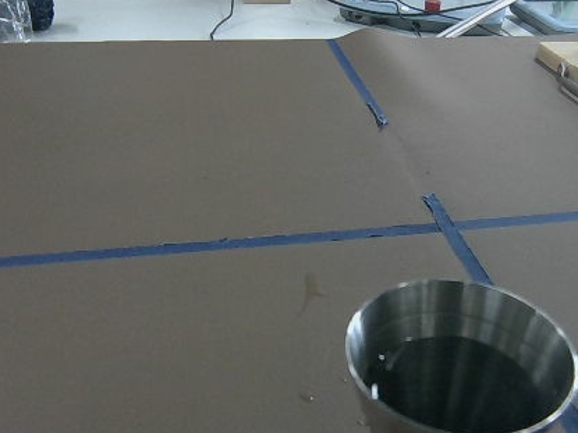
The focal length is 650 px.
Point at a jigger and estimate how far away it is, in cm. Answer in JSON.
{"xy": [464, 372], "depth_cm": 15.6}
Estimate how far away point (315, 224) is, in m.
0.39
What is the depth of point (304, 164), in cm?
46.1
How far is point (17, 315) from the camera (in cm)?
31.0
